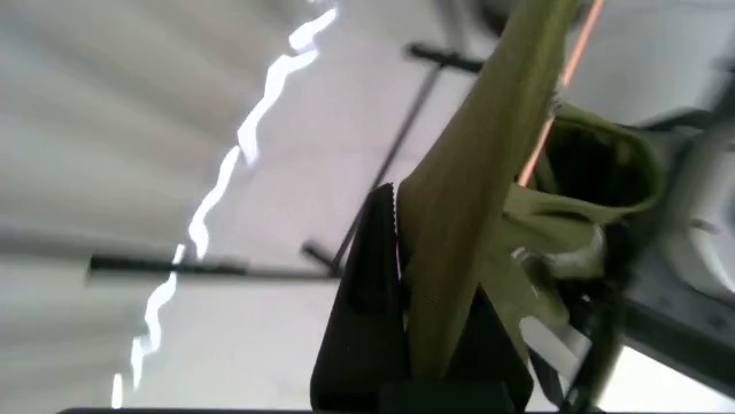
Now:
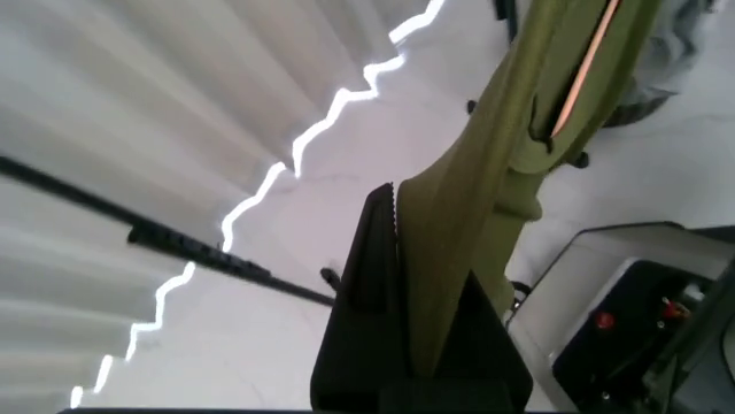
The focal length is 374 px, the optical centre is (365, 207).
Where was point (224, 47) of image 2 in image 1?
[138, 44]
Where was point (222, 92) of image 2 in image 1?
[150, 92]
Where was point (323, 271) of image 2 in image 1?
[304, 245]
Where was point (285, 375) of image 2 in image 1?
[293, 354]
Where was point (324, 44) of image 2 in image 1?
[245, 16]
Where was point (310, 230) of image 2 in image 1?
[281, 211]
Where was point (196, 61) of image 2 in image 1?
[112, 65]
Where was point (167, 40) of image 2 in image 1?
[71, 50]
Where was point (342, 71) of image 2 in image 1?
[272, 41]
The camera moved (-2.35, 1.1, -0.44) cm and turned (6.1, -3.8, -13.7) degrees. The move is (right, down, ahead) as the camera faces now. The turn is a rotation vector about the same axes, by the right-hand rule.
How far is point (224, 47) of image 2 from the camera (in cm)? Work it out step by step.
In image 1: (138, 44)
Lens distortion: small
Without the rotation = (138, 44) rotated by (-6.1, 3.8, 13.7) degrees = (216, 52)
Parallax in x = 216 - 224 = -8 px, too small to triangulate
Depth by eye ≈ 107.2 cm
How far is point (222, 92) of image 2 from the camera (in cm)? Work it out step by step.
In image 1: (150, 92)
Lens distortion: small
Without the rotation = (150, 92) rotated by (-6.1, 3.8, 13.7) degrees = (214, 96)
Parallax in x = 214 - 222 = -8 px, too small to triangulate
Depth by eye ≈ 114.3 cm
